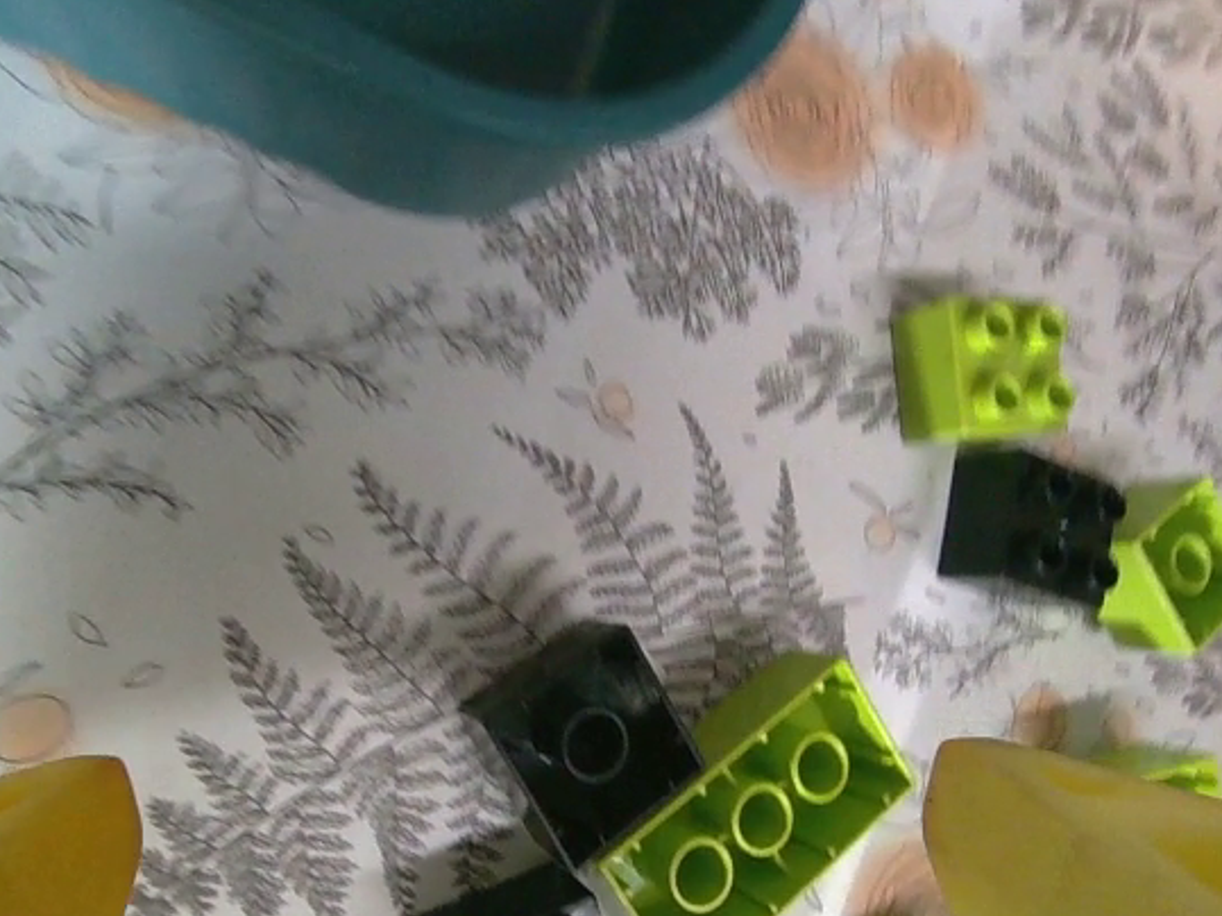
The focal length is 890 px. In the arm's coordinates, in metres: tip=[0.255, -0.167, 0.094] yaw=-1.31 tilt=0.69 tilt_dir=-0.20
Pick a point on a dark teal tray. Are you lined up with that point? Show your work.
Dark teal tray: at (352, 94)
Spot straight below the gripper: (384, 715)
Gap right in the image ~ -0.018 m
Gap up in the image ~ 0.085 m
Image right, in the arm's axes = (cos(yaw), sin(yaw)) = (cos(-1.31), sin(-1.31)) = (0.258, -0.966)
Image up, in the arm's axes = (-sin(yaw), cos(yaw)) = (0.966, 0.258)
Move = gap right * image right + gap up * image up = -0.018 * (0.258, -0.966) + 0.085 * (0.966, 0.258) = (0.077, 0.039) m
New position = tip + move = (0.255, -0.167) + (0.077, 0.039) = (0.332, -0.128) m
Distance to move = sqrt(0.077**2 + 0.039**2) = 0.086 m
Lined up (within 0.02 m)? 0.086 >= 0.02, so no
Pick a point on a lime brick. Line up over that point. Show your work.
Lime brick: at (805, 765)
Spot straight below the gripper: (384, 715)
Gap right in the image ~ 0.082 m
Gap up in the image ~ -0.012 m
Image right, in the arm's axes = (cos(yaw), sin(yaw)) = (cos(-1.31), sin(-1.31)) = (0.258, -0.966)
Image up, in the arm's axes = (-sin(yaw), cos(yaw)) = (0.966, 0.258)
Move = gap right * image right + gap up * image up = 0.082 * (0.258, -0.966) + (-0.012) * (0.966, 0.258) = (0.010, -0.082) m
New position = tip + move = (0.255, -0.167) + (0.010, -0.082) = (0.265, -0.249) m
Distance to move = sqrt(0.010**2 + (-0.082)**2) = 0.083 m
Already lined up (within 0.02 m)? 0.083 >= 0.02, so no
